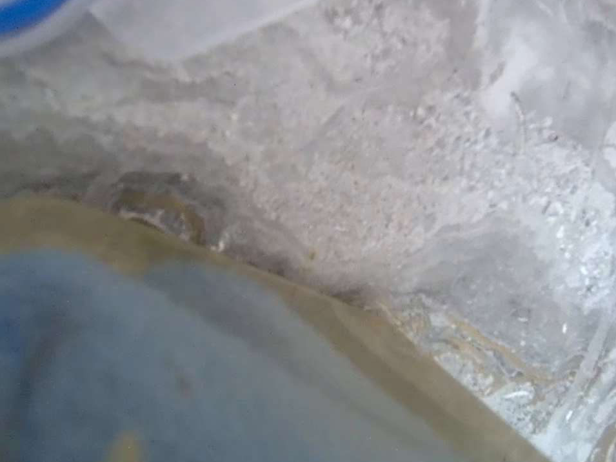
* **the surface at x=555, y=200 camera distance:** 12.0 cm
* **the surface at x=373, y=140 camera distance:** 9.4 cm
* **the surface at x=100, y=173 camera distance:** 7.9 cm
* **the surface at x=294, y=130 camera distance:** 8.8 cm
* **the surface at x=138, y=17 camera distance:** 7.2 cm
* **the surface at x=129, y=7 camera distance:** 7.1 cm
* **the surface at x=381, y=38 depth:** 8.7 cm
